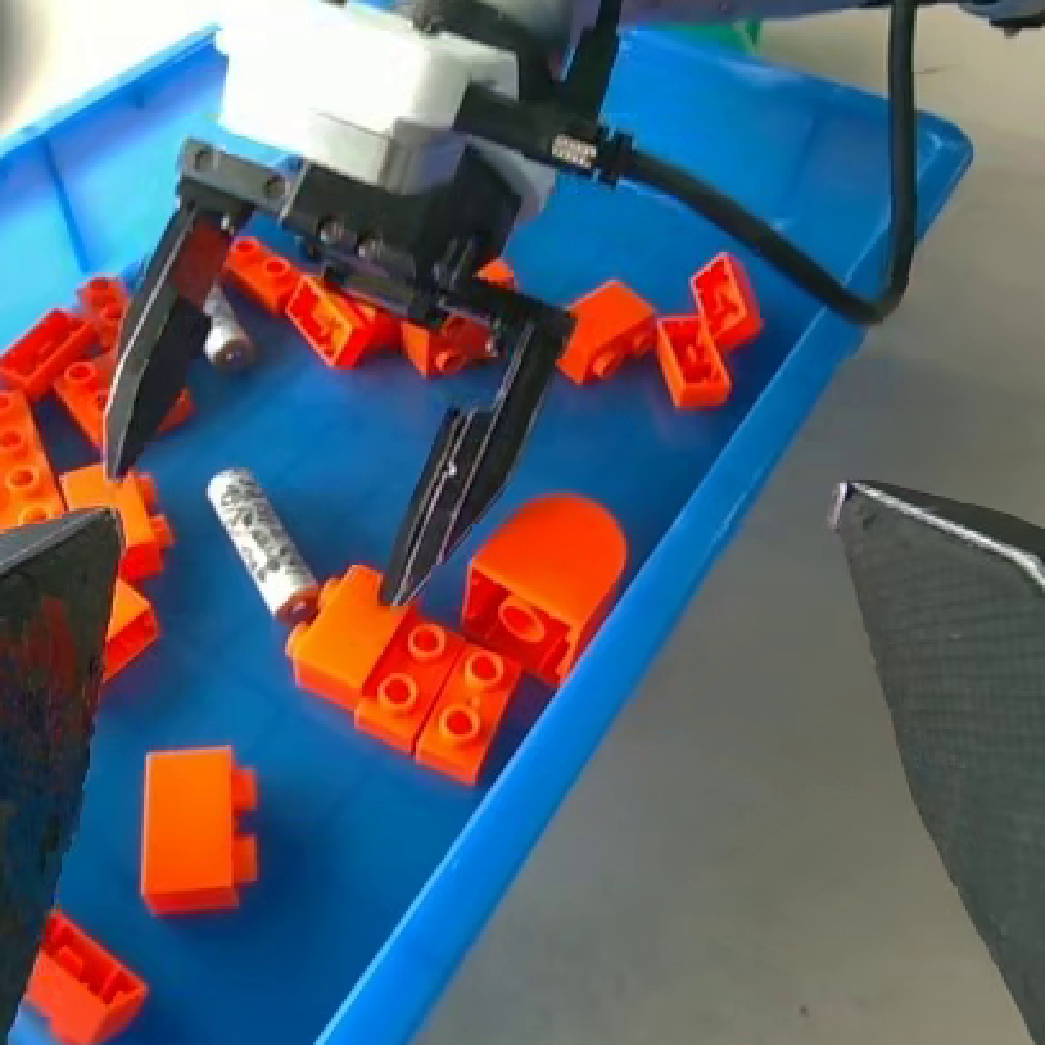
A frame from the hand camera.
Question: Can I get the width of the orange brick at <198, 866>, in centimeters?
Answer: 1.8 centimeters

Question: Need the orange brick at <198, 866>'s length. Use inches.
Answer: 1.2 inches

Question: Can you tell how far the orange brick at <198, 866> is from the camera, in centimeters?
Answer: 19.8 centimeters

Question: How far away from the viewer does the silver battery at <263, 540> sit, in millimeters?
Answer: 251 millimeters

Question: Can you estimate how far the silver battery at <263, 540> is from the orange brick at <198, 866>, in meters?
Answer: 0.082 meters

